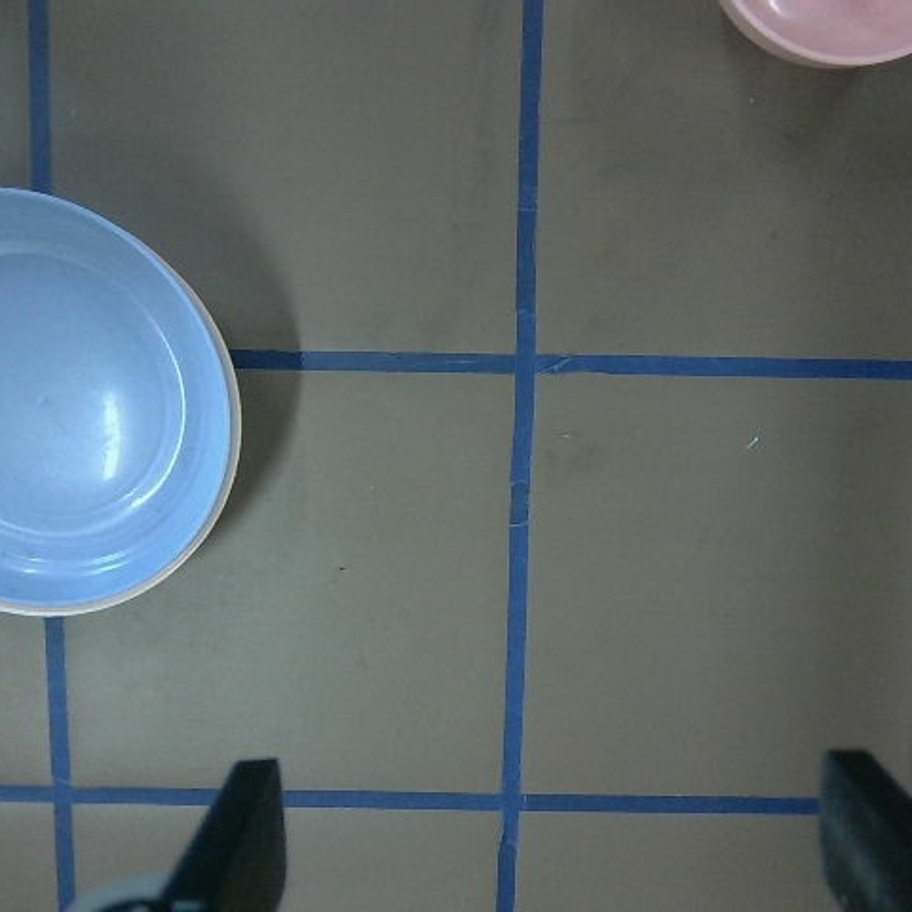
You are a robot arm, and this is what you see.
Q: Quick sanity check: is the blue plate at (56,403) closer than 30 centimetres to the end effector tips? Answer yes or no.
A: No
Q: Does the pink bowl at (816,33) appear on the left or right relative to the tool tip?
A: right
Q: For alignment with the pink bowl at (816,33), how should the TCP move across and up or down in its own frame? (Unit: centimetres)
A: right: 14.6 / up: 23.4
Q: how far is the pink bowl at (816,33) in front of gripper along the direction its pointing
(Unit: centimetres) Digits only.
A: 29.0
